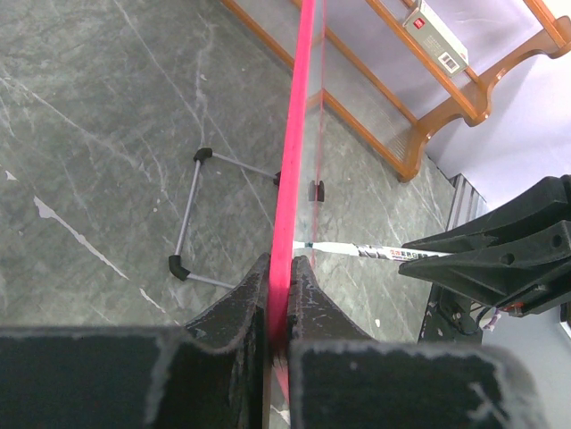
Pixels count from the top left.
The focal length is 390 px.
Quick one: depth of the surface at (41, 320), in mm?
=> 289 millimeters
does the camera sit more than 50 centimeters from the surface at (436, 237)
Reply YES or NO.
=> NO
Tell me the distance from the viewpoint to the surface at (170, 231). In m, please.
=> 0.378 meters
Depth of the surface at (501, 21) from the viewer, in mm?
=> 616 millimeters
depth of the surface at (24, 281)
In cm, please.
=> 29.3 centimeters
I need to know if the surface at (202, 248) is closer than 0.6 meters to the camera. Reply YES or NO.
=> YES
